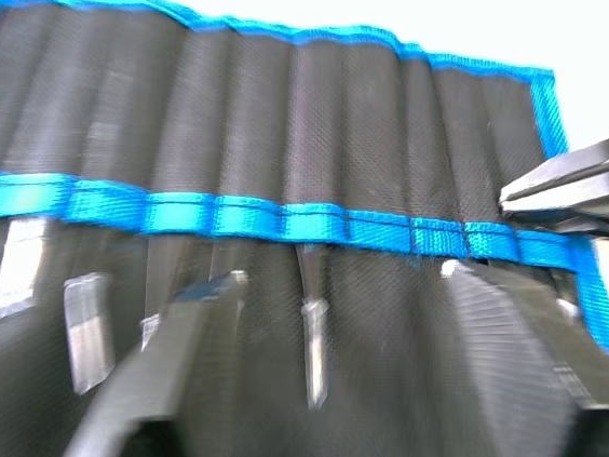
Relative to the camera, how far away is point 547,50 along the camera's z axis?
0.594ft

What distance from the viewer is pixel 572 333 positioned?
0.228 feet

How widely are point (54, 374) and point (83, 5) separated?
4.90 inches

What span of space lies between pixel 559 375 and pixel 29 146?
0.464ft

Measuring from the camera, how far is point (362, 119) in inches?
5.90

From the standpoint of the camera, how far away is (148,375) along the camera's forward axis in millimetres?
64

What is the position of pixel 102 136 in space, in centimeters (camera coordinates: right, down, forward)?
(-6.1, -2.7, 12.8)

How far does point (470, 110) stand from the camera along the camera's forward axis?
163 millimetres

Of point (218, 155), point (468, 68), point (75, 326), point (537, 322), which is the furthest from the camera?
point (468, 68)

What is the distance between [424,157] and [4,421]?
5.44 inches

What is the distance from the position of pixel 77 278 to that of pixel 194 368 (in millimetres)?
61

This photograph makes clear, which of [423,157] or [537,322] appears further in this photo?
[423,157]

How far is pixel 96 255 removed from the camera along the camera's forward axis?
114 millimetres

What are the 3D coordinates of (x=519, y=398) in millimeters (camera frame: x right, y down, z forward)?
(37, 29, 71)

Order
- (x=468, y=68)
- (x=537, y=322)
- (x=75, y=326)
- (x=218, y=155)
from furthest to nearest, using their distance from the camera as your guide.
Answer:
1. (x=468, y=68)
2. (x=218, y=155)
3. (x=75, y=326)
4. (x=537, y=322)

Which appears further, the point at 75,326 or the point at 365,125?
the point at 365,125

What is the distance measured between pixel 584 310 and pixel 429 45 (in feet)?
0.371

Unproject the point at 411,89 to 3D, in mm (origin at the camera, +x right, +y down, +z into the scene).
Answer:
(41, -53, 162)

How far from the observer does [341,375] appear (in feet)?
0.368

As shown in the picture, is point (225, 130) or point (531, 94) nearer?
point (225, 130)

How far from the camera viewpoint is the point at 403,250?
0.416ft

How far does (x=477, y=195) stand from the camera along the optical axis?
5.78 inches

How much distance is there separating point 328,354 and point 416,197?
59 millimetres
